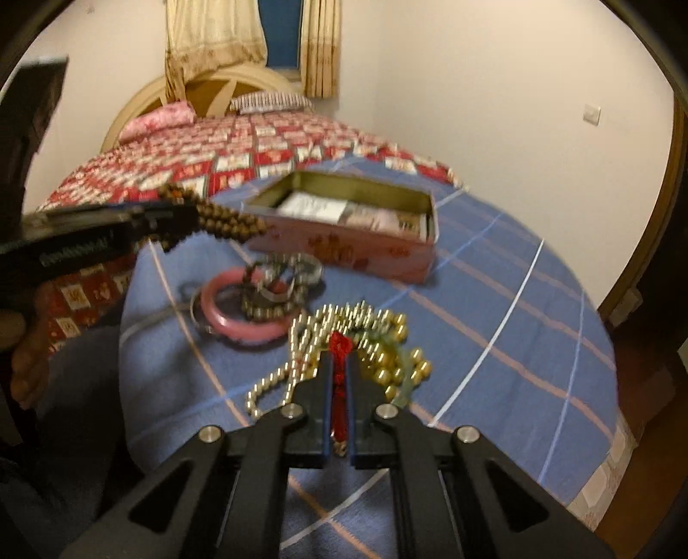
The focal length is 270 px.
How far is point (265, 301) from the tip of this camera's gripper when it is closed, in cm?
8.4

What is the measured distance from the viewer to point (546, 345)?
192 millimetres

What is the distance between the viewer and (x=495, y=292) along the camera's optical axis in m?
0.25

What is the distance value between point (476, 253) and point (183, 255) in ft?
1.13

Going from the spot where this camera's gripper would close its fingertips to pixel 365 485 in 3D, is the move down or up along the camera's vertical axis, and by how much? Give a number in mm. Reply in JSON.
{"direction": "down", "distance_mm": 65}

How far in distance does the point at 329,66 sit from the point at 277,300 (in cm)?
245.5

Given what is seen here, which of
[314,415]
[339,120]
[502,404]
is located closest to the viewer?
[314,415]

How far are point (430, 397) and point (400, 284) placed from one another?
117 millimetres

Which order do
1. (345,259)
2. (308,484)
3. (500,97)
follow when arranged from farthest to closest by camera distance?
(500,97), (345,259), (308,484)

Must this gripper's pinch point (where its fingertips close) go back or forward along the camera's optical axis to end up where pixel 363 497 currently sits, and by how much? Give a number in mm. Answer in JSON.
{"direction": "back", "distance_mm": 23}

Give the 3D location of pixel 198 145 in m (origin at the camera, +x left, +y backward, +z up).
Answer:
(0.484, -0.728, 0.520)

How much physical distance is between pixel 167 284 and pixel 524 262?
0.43 meters

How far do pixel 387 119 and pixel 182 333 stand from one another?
2523 millimetres

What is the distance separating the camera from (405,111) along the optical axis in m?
1.76

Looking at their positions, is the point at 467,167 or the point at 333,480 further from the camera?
the point at 467,167

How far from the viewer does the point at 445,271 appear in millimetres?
268

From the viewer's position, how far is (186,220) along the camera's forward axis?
0.14 meters

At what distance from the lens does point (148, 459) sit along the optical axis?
104 mm

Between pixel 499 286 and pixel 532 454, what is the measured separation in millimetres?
189

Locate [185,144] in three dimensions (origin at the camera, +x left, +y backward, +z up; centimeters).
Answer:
(58.3, -77.9, 57.7)

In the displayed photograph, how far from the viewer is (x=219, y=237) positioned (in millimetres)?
164

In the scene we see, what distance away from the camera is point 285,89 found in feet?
5.57

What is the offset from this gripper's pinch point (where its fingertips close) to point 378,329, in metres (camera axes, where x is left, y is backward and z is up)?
(-0.027, -0.048, 0.012)

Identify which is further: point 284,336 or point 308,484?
point 284,336

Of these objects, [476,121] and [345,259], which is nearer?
[345,259]

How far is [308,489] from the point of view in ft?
0.36

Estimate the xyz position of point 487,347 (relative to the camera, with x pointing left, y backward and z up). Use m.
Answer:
(-0.129, -0.195, -0.046)
